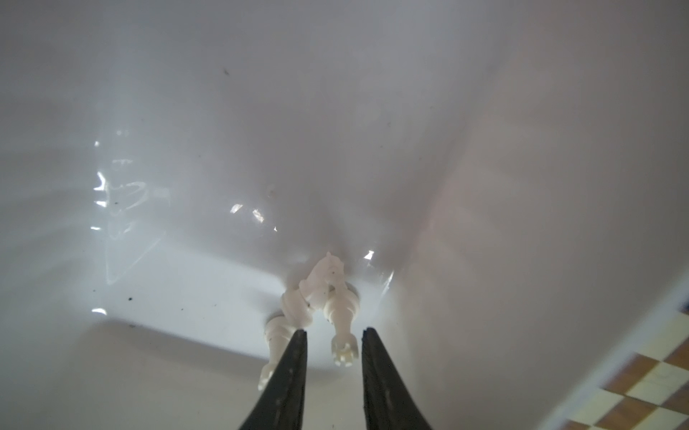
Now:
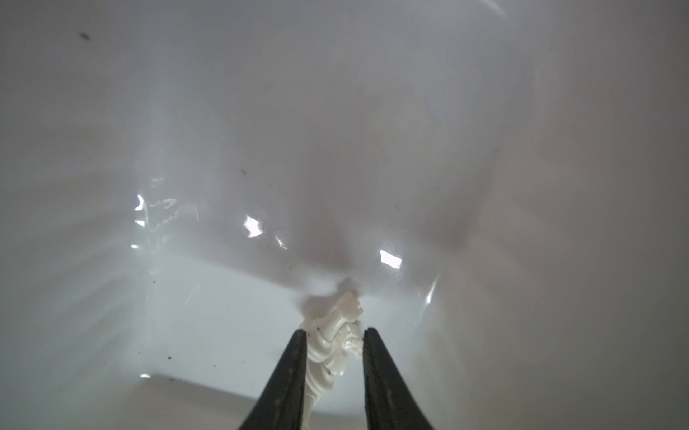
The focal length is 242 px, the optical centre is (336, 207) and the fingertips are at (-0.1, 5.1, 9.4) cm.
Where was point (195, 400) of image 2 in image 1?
[158, 349]
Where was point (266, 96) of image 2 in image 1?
out of view
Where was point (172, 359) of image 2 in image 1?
[134, 300]
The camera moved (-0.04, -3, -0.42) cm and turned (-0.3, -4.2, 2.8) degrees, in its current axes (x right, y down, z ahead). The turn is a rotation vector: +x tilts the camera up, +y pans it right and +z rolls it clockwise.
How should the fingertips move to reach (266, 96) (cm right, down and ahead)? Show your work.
Match in image 1: out of view, so can't triangulate
Depth ≈ 8.4 cm
Right of the camera ≈ -2.4 cm
Down from the camera ≈ -3.6 cm
Offset = (right, down, depth) − fingertips = (-2.4, -3.6, 8.4) − (-0.1, 5.1, 9.4) = (-2.3, -8.7, -1.0) cm
Is that point where the fingertips would close? no
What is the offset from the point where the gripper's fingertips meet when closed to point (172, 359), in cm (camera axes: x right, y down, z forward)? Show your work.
Match in image 1: (134, 300)
Lens distortion: small, but non-square pixels can throw off triangulation
Depth ≈ 13.1 cm
Right of the camera ≈ -8.8 cm
Down from the camera ≈ 7.7 cm
Offset = (right, down, depth) − fingertips = (-8.8, 7.7, 13.1) − (-0.1, 5.1, 9.4) = (-8.7, 2.6, 3.7) cm
Is that point where the fingertips would close? no
